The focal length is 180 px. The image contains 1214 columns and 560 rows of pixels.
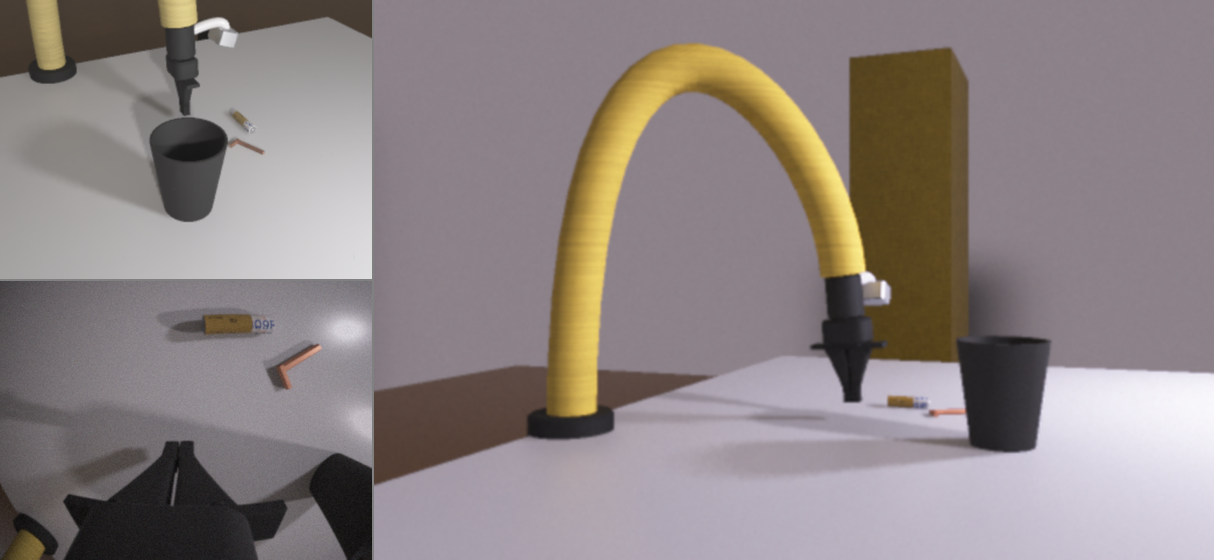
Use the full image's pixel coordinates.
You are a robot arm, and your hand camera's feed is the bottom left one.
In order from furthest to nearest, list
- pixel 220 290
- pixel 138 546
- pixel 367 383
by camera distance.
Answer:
pixel 367 383, pixel 220 290, pixel 138 546

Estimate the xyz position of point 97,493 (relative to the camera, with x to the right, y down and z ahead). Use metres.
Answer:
(-0.090, 0.073, 0.156)

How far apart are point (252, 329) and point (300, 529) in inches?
10.66

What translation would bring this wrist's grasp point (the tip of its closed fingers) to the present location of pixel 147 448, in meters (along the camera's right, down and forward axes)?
(-0.027, 0.004, 0.020)

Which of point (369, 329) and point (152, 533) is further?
point (369, 329)

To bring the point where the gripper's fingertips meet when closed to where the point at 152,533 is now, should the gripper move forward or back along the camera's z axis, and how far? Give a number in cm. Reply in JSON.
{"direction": "back", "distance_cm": 8.3}

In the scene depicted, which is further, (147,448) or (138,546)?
(147,448)

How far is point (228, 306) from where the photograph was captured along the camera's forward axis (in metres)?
0.110

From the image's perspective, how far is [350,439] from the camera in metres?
0.148

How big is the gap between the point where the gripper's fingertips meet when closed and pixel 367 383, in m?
0.225

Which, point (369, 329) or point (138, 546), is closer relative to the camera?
point (138, 546)

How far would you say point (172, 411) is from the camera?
133 mm

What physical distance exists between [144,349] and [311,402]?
0.483ft

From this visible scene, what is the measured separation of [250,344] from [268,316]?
0.026 meters

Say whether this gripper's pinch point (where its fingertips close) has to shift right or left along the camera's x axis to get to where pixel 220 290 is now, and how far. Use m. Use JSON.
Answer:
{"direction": "right", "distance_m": 0.029}

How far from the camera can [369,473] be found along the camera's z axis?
96 millimetres

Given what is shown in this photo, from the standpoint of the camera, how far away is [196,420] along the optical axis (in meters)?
0.135

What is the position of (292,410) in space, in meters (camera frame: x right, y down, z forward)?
(0.092, -0.008, 0.135)

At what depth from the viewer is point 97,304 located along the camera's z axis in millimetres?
105

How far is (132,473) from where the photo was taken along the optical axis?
5.84 inches

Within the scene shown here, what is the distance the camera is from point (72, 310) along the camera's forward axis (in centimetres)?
10.4

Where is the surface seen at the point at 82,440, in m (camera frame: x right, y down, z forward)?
(-0.091, 0.018, 0.138)

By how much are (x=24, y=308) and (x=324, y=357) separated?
0.938 ft

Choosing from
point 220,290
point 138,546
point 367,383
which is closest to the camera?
point 138,546

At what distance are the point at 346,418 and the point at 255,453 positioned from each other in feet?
0.394

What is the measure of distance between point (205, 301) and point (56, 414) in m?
0.153

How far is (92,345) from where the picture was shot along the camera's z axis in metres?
0.115
